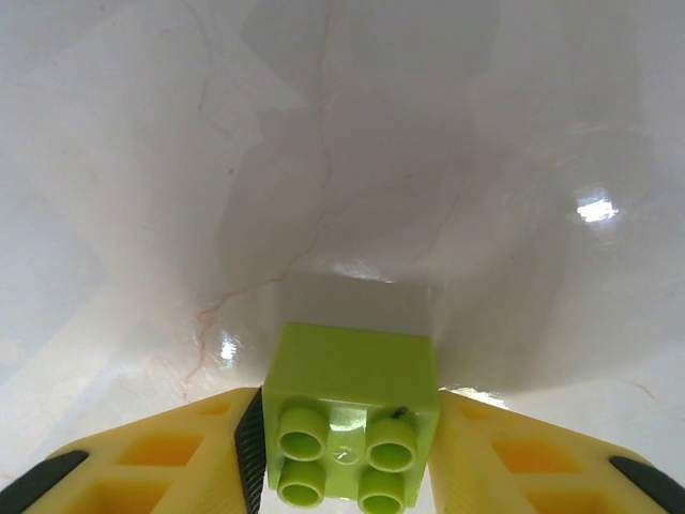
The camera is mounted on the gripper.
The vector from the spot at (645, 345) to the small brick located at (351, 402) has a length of 6.1 cm.
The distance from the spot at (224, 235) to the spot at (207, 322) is 2.3 cm.
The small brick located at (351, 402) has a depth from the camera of 7.4 cm.
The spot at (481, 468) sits 6.0 cm from the camera.
